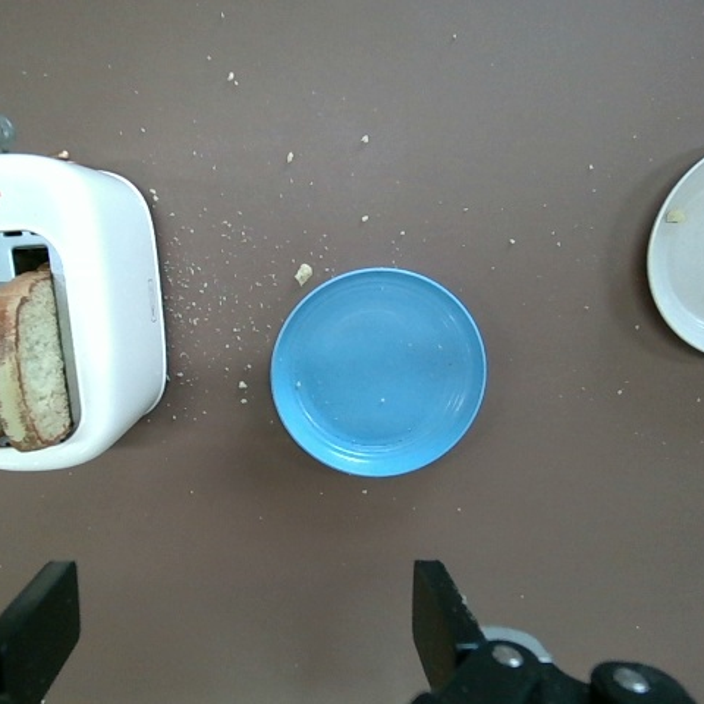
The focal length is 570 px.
Side to side, the width of the blue plate near (377, 358) is about 197 millimeters.
The camera is separated from the blue plate near (377, 358) by 537 millimeters.
